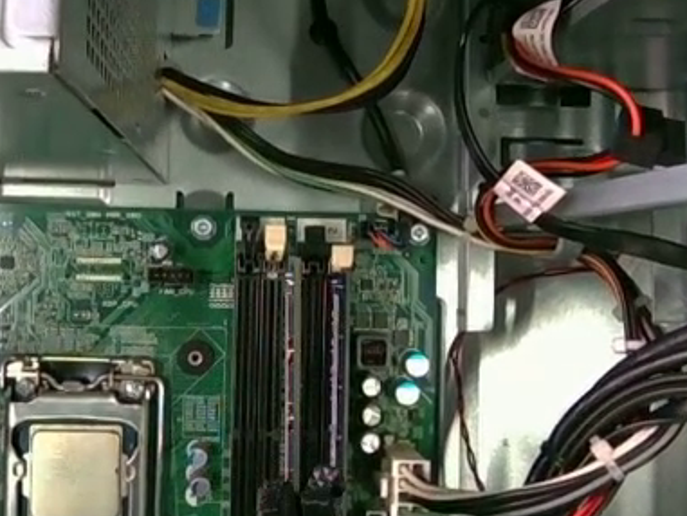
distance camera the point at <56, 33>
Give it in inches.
3.7 in
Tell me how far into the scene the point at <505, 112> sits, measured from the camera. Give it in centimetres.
25.7 cm
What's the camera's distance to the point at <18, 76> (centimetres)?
9.6 cm
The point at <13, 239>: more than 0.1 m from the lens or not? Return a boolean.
true
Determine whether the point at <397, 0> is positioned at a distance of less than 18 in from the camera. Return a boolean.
true
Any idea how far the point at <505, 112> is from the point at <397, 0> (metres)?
0.055 m
